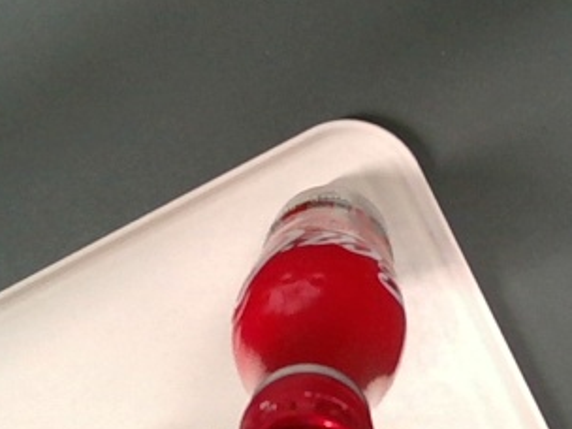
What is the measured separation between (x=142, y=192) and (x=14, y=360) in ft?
0.34

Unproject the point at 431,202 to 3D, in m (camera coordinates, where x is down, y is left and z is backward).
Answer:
(-0.005, -0.063, -0.309)

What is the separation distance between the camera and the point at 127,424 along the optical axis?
34.7 cm

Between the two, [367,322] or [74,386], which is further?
[74,386]

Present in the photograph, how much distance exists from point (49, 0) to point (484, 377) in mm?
253

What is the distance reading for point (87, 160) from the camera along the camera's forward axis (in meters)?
0.33

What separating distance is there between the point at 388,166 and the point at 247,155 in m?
0.06

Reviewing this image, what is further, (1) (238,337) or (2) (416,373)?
(2) (416,373)

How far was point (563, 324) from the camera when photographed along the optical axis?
0.31 m

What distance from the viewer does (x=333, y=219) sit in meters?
0.24

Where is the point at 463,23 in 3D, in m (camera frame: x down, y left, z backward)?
(-0.080, -0.075, -0.300)

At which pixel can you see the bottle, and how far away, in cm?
(318, 311), 18.0 cm

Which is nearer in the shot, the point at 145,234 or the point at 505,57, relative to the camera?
the point at 505,57

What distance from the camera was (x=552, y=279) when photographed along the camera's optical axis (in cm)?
30.9

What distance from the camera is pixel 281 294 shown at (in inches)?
7.30

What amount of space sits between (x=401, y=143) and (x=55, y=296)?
0.17 meters

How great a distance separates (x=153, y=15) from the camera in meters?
0.32

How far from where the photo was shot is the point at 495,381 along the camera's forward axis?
1.039 feet
